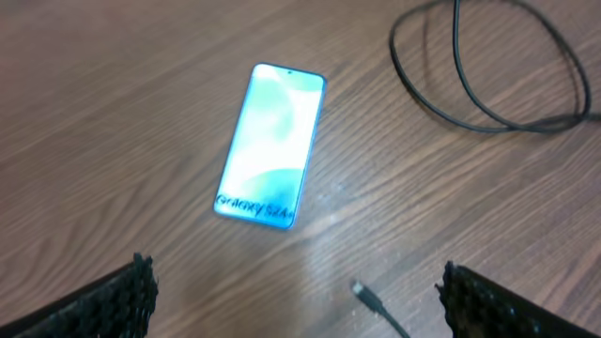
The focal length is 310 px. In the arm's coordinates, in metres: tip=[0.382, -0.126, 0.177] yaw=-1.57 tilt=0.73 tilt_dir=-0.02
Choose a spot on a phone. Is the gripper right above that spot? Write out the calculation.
Phone: at (274, 134)
Spot straight below the gripper: (295, 262)
Error right in the picture ≈ -0.022 m
Error up in the picture ≈ 0.118 m
Picture right, in the arm's axes = (cos(yaw), sin(yaw)) = (cos(-1.57), sin(-1.57)) = (0.001, -1.000)
Picture up, in the arm's axes = (-sin(yaw), cos(yaw)) = (1.000, 0.001)
Move = error right × picture right + error up × picture up = -0.022 × (0.001, -1.000) + 0.118 × (1.000, 0.001) = (0.118, 0.022) m
New position = tip + move = (0.382, -0.126) + (0.118, 0.022) = (0.500, -0.104) m
Length of the move = √(0.118² + 0.022²) = 0.120 m
Lined up (within 0.02 m)? 0.120 ≥ 0.02, so no
